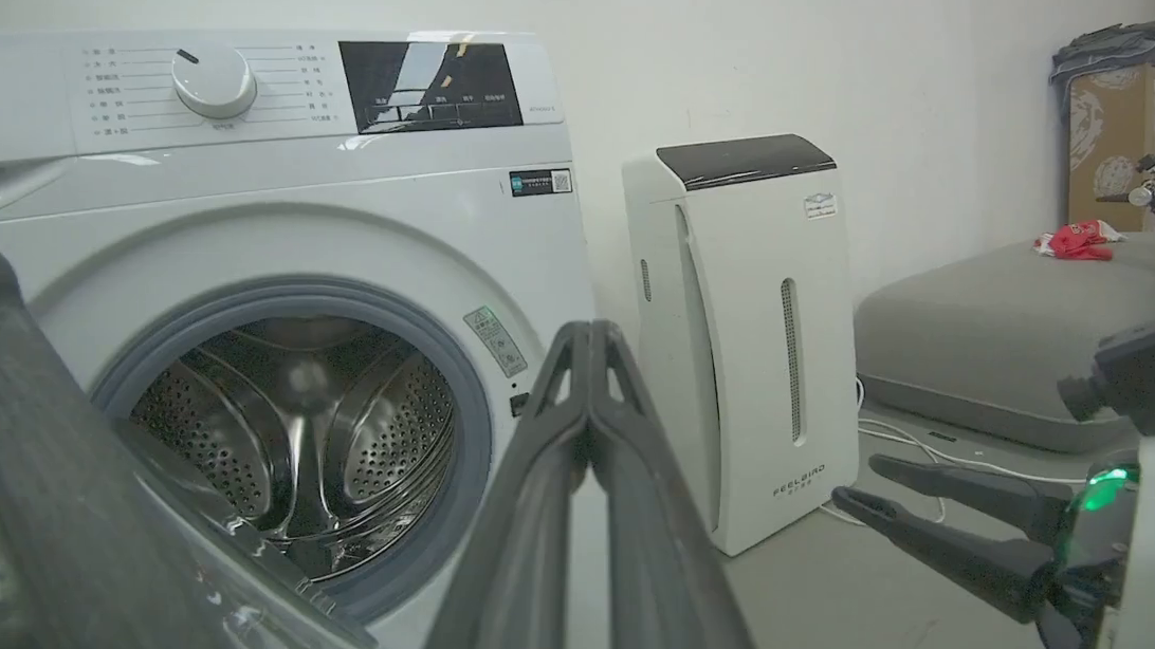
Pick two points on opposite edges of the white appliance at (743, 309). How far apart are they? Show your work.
True size ≈ 74.8 cm
Endpoints: (729, 141), (764, 538)
Apparent size = √((764 − 729)² + (538 − 141)²) = 399 px
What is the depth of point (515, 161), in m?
0.506
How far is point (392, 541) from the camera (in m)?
0.522
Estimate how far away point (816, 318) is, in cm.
97.0
